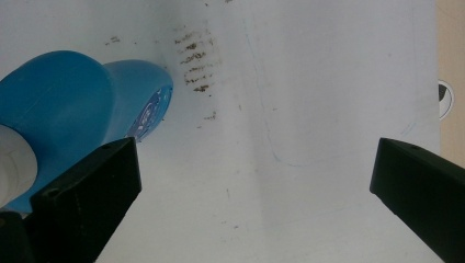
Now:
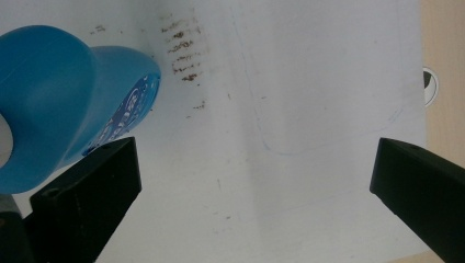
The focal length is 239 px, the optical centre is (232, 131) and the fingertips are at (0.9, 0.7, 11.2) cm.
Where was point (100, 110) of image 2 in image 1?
[116, 129]
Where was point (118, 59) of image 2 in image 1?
[134, 76]
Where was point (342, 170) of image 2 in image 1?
[351, 183]
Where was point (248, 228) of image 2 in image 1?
[255, 238]
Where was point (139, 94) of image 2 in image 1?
[153, 108]
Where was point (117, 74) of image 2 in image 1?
[134, 92]
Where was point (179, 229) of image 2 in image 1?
[187, 237]
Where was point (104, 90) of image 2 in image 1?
[121, 109]
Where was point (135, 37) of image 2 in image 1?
[149, 48]
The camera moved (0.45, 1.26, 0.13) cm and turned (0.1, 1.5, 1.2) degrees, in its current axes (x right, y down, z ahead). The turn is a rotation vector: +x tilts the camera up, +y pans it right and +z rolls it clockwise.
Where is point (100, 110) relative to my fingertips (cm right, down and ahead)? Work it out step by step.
In image 1: (116, 129)
Lens distortion: small
With the camera's turn undone = (116, 129) rotated by (-0.1, -1.5, -1.2) degrees = (108, 132)
Disparity in y = 132 − 110 = 22 px
Pixels from centre = 132 − 131 = 1 px
Depth = (focal length × move down − pixels from centre × move ahead) / disparity = (239 × 1.26 − 1 × 0.13) / 22 = (301.14 − 0.13) / 22 = 301.01 / 22 = 13.7 cm
Right of the camera = (x − centre x) × depth / focal length = (100 − 232) × 13.7 / 239 = -7.6 cm
Down from the camera = (y − centre y) × depth / focal length = (110 − 131) × 13.7 / 239 = -1.2 cm
Offset = (right, down, depth) − fingertips = (-7.6, -1.2, 13.7) − (0.9, 0.7, 11.2) = (-8.5, -1.9, 2.5) cm
Is that point where the fingertips would close? no
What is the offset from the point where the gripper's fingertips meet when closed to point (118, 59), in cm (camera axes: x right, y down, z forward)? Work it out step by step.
In image 1: (134, 76)
Lens distortion: small
With the camera's turn undone = (134, 76) rotated by (-0.1, -1.5, -1.2) degrees = (126, 78)
Disparity in y = 78 − 59 = 19 px
Pixels from centre = 78 − 131 = -53 px
Depth = (focal length × move down − pixels from centre × move ahead) / disparity = (239 × 1.26 − (-53) × 0.13) / 19 = (301.14 − (-6.89)) / 19 = 308.03 / 19 = 16.2 cm
Right of the camera = (x − centre x) × depth / focal length = (118 − 232) × 16.2 / 239 = -7.7 cm
Down from the camera = (y − centre y) × depth / focal length = (59 − 131) × 16.2 / 239 = -4.9 cm
Offset = (right, down, depth) − fingertips = (-7.7, -4.9, 16.2) − (0.9, 0.7, 11.2) = (-8.6, -5.6, 5.0) cm
Is that point where the fingertips would close? no
